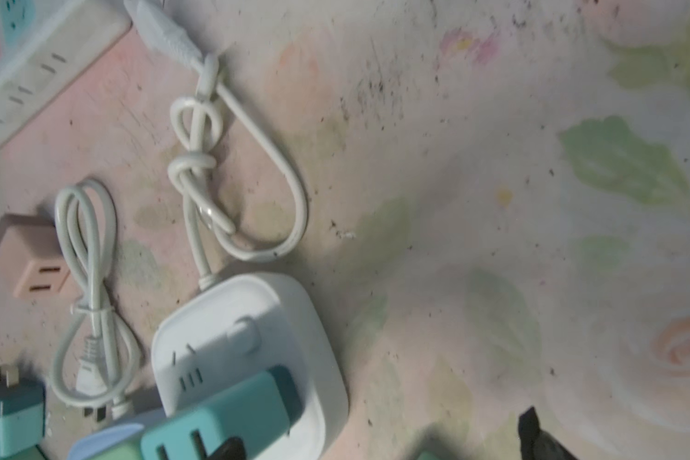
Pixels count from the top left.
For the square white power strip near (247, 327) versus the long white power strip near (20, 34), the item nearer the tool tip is the square white power strip.
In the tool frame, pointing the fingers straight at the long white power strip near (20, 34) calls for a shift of 0.248 metres to the left and 0.127 metres up.
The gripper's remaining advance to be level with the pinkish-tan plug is 0.147 metres.
